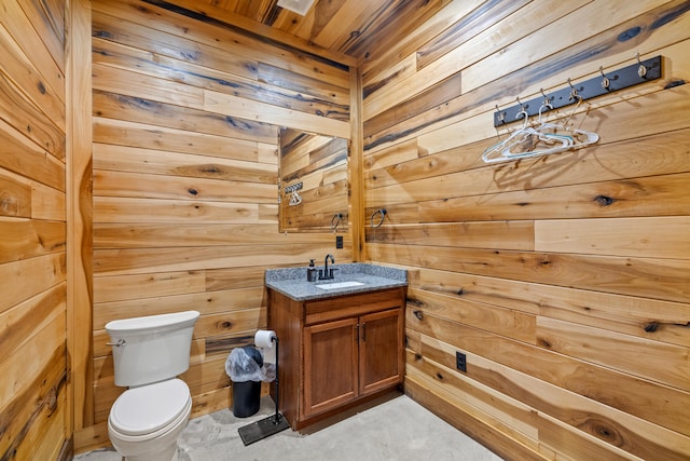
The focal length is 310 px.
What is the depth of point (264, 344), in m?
2.10
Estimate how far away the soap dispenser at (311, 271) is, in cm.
242.0
